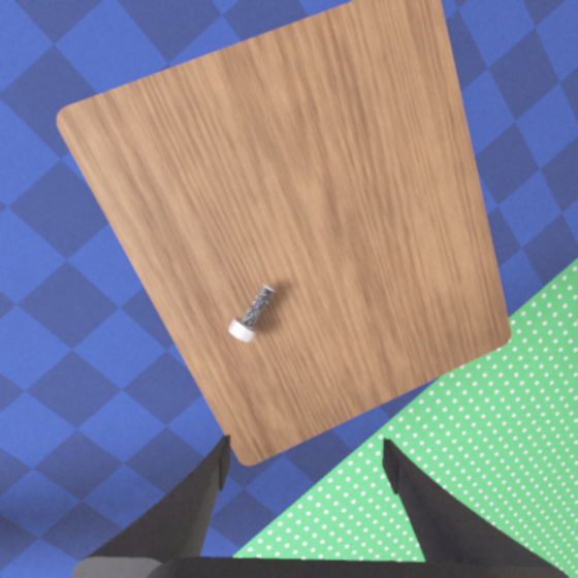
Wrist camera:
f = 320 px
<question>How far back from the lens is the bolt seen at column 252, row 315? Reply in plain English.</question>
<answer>Estimated at 26.8cm.</answer>
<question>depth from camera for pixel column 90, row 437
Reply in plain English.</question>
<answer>About 28.5cm.</answer>
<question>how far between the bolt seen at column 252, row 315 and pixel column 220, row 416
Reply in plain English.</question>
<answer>Estimated: 10.9cm.</answer>
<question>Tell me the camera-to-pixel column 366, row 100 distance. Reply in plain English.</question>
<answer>The depth is 26.3cm.</answer>
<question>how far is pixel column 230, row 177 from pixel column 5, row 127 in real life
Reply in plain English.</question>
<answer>Somewhere around 15.8cm.</answer>
